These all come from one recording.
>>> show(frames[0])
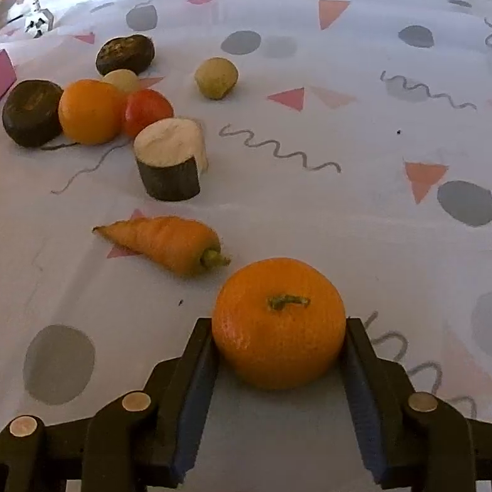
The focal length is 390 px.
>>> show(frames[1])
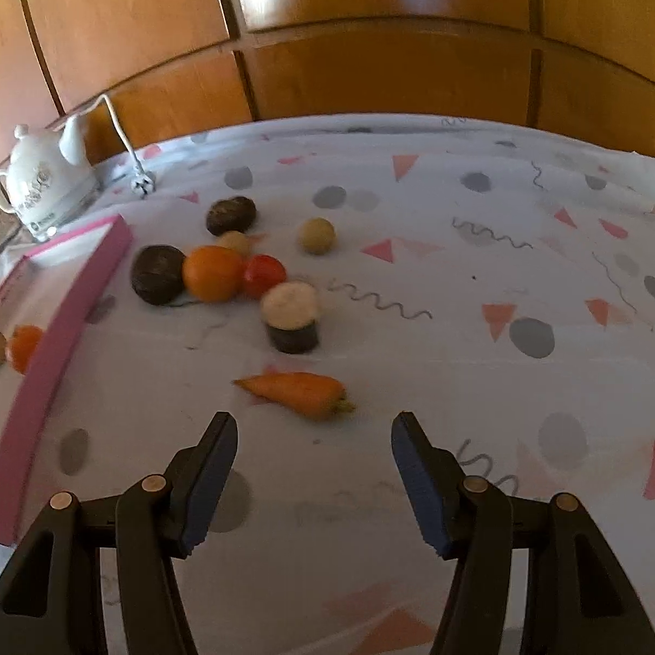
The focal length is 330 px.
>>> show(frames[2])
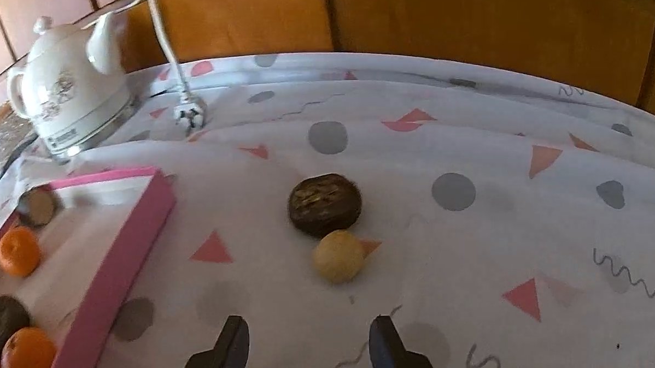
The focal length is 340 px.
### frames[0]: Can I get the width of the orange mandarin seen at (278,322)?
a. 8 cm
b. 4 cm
b. 4 cm

